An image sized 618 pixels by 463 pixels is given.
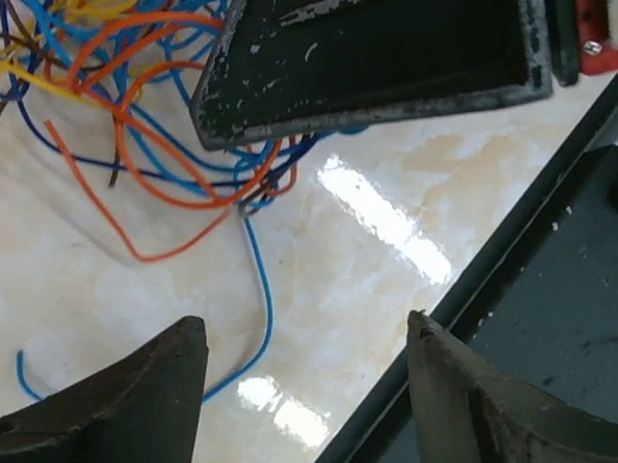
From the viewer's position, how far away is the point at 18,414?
8.0 centimetres

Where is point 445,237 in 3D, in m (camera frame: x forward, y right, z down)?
(0.235, 0.058, 0.003)

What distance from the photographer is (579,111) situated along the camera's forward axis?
0.25 meters

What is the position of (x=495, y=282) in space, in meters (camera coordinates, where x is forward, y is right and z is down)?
(0.241, 0.082, 0.023)

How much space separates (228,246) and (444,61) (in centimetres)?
12.4

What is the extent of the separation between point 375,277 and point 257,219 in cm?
5.4

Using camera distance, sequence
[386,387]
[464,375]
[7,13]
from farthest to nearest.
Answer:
[386,387] > [7,13] > [464,375]

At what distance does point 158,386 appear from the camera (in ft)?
0.33

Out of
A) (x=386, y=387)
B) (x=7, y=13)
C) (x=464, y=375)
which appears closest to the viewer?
(x=464, y=375)

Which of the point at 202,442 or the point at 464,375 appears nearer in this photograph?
the point at 464,375

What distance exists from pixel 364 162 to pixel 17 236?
0.13m

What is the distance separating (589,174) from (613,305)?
0.06 meters

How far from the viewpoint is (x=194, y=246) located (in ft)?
0.68

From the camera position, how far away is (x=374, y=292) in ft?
0.74

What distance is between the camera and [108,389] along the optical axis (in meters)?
0.09

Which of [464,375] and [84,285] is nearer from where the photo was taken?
[464,375]

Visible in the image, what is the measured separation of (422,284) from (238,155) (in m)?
0.09

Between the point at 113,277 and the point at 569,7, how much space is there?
0.17m

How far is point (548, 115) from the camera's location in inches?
9.78

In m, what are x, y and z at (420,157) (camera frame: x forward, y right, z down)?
(0.232, 0.047, -0.031)

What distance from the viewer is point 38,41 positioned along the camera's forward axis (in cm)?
19.2

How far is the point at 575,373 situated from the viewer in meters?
0.24

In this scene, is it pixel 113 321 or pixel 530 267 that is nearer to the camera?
pixel 113 321
